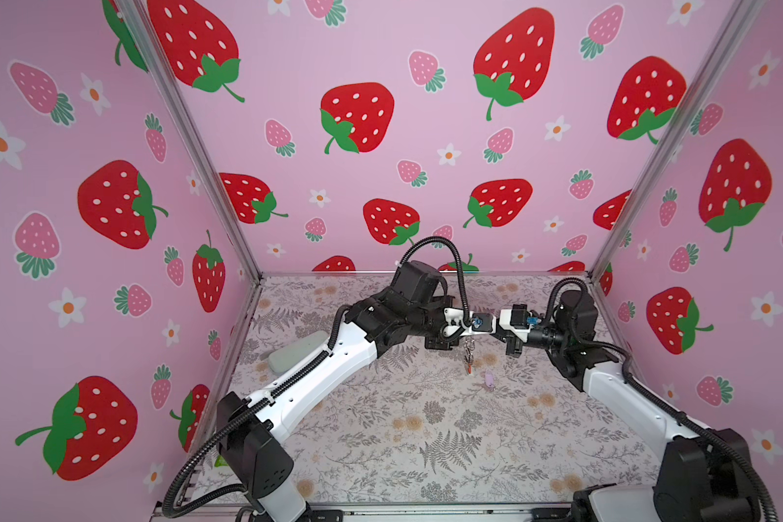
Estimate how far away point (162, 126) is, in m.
0.81
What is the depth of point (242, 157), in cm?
96.3
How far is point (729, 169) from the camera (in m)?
0.76
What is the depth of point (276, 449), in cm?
43.9
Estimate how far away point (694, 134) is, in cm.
85.0
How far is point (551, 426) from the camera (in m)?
0.90
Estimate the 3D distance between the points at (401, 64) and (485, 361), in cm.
77.3
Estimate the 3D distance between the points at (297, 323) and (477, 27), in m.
0.88
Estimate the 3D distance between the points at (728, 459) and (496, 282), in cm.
86.2
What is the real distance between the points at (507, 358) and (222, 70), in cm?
100.3
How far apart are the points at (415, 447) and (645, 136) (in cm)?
98.0
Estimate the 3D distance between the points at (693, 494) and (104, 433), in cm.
92.2
